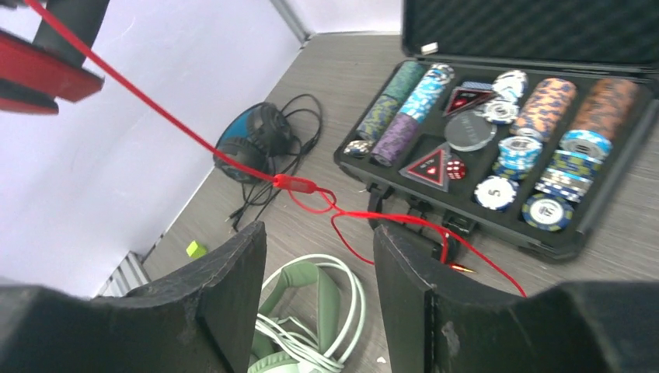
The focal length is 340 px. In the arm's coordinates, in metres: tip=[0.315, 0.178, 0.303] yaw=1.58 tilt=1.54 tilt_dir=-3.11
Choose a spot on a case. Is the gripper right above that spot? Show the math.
Case: at (582, 42)
Where the gripper would land: (461, 355)
Error right in the picture ≈ 0.224 m
Error up in the picture ≈ 0.287 m
Picture right, in the arm's axes = (cos(yaw), sin(yaw)) = (cos(1.58), sin(1.58)) = (-0.009, 1.000)
Picture up, in the arm's axes = (-sin(yaw), cos(yaw)) = (-1.000, -0.009)
Move = error right × picture right + error up × picture up = 0.224 × (-0.009, 1.000) + 0.287 × (-1.000, -0.009) = (-0.289, 0.221) m
Target = tip + move = (0.315, 0.178) + (-0.289, 0.221) = (0.026, 0.399) m
Distance to move = √((-0.289)² + 0.221²) = 0.364 m
Lined up (within 0.02 m)? 0.364 ≥ 0.02, so no
